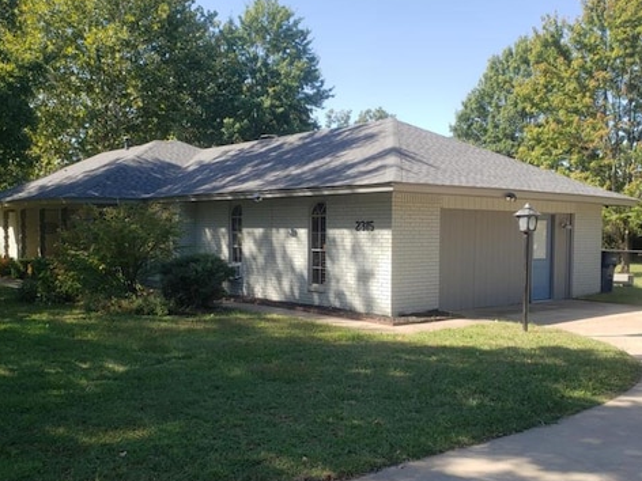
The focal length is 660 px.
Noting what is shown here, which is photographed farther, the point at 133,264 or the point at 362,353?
the point at 133,264

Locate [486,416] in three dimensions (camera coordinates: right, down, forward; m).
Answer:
(1.47, 1.57, 5.85)

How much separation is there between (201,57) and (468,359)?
28.2 metres

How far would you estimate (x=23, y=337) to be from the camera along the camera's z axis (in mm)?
9717

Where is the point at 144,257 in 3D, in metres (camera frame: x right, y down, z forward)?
(-3.58, 0.35, 13.50)

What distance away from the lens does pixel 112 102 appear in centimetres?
3295

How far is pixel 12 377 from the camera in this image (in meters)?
7.18

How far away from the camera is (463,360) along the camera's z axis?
8.19m

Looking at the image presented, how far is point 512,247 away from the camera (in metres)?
14.9

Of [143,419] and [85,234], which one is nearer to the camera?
[143,419]

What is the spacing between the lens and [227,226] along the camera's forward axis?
1663 centimetres

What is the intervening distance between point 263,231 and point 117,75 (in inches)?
797

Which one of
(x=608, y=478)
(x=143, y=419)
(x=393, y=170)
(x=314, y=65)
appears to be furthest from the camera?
(x=314, y=65)

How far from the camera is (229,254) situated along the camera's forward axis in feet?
54.3

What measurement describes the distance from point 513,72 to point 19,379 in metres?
45.5

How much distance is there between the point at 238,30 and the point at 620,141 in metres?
22.8

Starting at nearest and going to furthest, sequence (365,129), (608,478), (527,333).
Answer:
(608,478)
(527,333)
(365,129)

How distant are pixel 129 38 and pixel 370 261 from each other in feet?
75.3

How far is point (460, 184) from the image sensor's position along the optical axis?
12427 mm

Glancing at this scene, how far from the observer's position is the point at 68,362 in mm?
8016

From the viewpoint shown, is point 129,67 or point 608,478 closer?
point 608,478

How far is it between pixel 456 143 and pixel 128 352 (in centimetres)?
1098

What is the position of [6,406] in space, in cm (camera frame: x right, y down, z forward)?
(-288, 153, 603)
